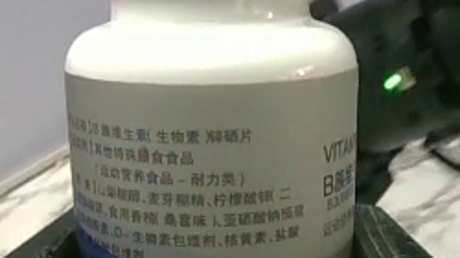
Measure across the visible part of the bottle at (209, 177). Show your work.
True size ≈ 4.5 cm
Endpoints: (74, 177), (354, 177)
Size in the image = 354 - 74 = 280 px
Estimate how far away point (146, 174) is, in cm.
10.6
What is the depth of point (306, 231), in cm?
11.1
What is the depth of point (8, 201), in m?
0.76
